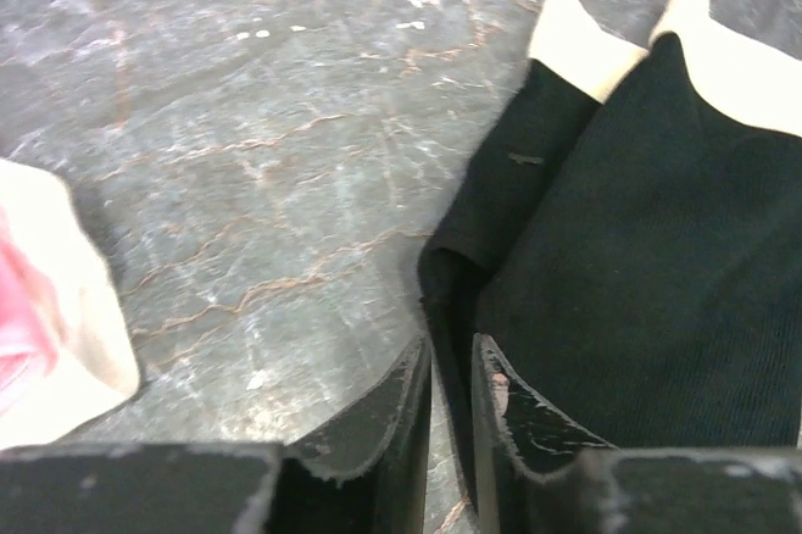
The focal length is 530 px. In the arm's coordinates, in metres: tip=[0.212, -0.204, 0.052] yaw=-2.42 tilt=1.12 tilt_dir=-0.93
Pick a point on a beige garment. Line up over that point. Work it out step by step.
Beige garment: pixel (89, 384)
Spot straight below the gripper: (435, 360)
Error right in the image ≈ -0.105 m
Error up in the image ≈ -0.009 m
Image right, in the arm's axes = (cos(yaw), sin(yaw)) = (cos(-2.42), sin(-2.42)) = (-0.751, -0.661)
Image up, in the arm's axes = (-sin(yaw), cos(yaw)) = (0.661, -0.751)
Move = error right × image right + error up × image up = -0.105 × (-0.751, -0.661) + (-0.009) × (0.661, -0.751) = (0.073, 0.076) m
New position = tip + move = (0.212, -0.204) + (0.073, 0.076) = (0.285, -0.128) m
Length of the move = √(0.073² + 0.076²) = 0.105 m
Lined up to begin with (within 0.02 m)? 0.105 ≥ 0.02, so no
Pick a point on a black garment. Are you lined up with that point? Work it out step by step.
Black garment: pixel (534, 134)
Spot straight below the gripper: (435, 360)
Error right in the image ≈ 0.037 m
Error up in the image ≈ 0.085 m
Image right, in the arm's axes = (cos(yaw), sin(yaw)) = (cos(-2.42), sin(-2.42)) = (-0.751, -0.661)
Image up, in the arm's axes = (-sin(yaw), cos(yaw)) = (0.661, -0.751)
Move = error right × image right + error up × image up = 0.037 × (-0.751, -0.661) + 0.085 × (0.661, -0.751) = (0.028, -0.088) m
New position = tip + move = (0.212, -0.204) + (0.028, -0.088) = (0.240, -0.292) m
Length of the move = √(0.028² + (-0.088)²) = 0.092 m
Lined up (within 0.02 m)? 0.092 ≥ 0.02, so no
